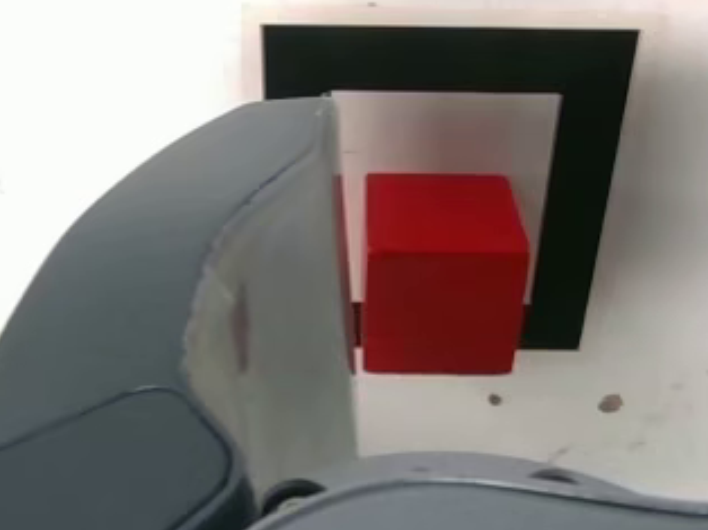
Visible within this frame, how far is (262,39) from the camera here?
0.738 feet

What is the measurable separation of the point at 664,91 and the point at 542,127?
33 millimetres

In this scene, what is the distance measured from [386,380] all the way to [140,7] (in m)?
0.141

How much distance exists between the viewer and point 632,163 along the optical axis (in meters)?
0.247

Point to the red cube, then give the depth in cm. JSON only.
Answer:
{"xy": [445, 274], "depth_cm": 22.0}

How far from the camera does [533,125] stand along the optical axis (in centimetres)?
24.0

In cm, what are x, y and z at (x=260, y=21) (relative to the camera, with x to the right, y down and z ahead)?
(-2.4, -6.3, 22.2)

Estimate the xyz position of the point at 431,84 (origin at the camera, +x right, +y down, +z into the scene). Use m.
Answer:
(0.021, -0.048, 0.233)

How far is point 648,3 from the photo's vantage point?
8.68 inches

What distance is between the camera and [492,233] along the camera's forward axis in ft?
0.731

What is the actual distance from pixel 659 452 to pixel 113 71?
8.67 inches

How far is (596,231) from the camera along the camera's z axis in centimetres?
26.0

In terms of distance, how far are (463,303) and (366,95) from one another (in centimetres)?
6.1

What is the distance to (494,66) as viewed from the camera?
0.754 feet

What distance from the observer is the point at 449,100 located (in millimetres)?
235
